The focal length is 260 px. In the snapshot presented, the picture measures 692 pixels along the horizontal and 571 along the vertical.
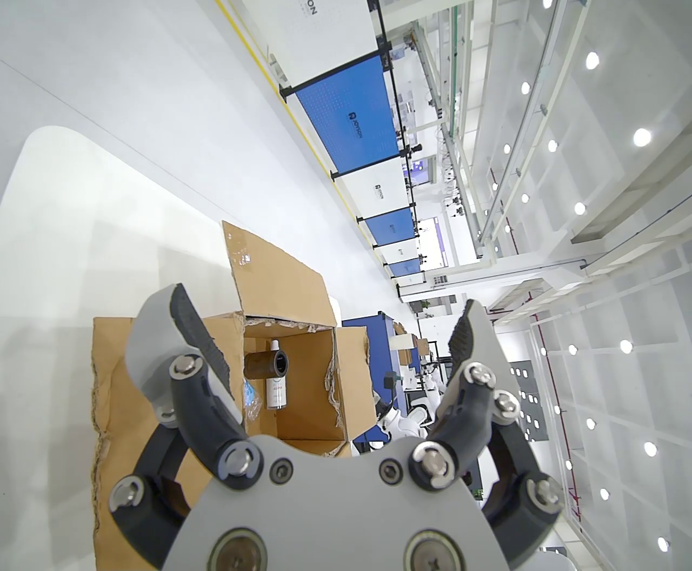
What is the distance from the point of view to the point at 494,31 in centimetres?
463.2

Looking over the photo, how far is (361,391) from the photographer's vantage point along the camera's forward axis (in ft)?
1.95

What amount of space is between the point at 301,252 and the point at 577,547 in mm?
9992

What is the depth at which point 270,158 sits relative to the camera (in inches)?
86.44

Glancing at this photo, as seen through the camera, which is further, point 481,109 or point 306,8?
point 481,109

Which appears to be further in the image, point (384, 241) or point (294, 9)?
point (384, 241)

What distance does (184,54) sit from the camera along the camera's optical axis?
1.42 meters

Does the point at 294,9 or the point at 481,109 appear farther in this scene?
the point at 481,109

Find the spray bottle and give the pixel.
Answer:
[277,386]

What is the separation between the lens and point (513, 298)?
7776mm

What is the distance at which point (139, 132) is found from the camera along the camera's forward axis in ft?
3.60

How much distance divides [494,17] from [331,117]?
481.6cm

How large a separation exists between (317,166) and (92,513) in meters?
3.59

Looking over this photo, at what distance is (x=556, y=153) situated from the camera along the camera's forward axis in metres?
5.08

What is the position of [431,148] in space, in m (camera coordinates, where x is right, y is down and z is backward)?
(2.366, -3.582, -6.363)

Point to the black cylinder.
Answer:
(267,364)

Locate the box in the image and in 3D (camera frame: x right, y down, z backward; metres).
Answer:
(303,374), at (-0.074, 0.181, -0.570)

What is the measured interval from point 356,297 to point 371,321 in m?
2.51

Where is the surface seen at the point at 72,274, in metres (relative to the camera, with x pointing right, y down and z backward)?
(-0.282, -0.019, -0.260)

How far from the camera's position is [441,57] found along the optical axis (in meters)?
5.73
